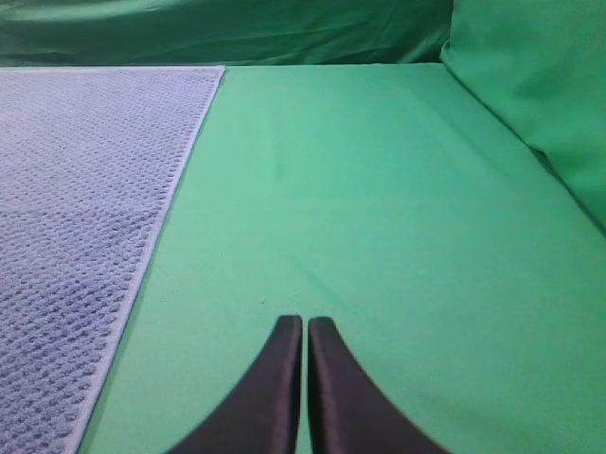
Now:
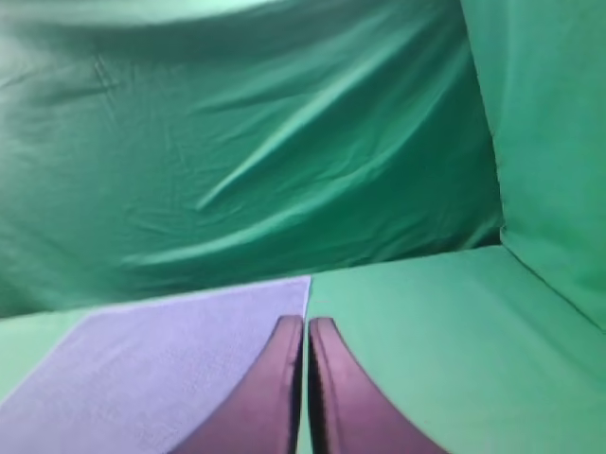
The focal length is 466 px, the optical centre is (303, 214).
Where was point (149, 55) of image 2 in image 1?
out of view
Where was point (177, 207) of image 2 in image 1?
out of view
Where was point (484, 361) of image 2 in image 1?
[399, 157]
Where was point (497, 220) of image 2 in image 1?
[442, 35]
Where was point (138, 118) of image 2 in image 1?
out of view
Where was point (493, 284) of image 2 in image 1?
[424, 94]
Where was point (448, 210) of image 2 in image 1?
[393, 13]
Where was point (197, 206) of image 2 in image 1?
out of view
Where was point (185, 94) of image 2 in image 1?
out of view
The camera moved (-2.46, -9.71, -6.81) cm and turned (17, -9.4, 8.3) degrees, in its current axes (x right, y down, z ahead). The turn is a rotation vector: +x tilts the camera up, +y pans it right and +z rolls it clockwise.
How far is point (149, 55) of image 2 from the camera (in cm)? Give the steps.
Match in image 1: out of view, so can't triangulate
Depth by eye ≈ 72.6 cm
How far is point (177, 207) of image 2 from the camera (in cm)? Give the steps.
Match in image 1: out of view, so can't triangulate
Depth by eye ≈ 80.7 cm
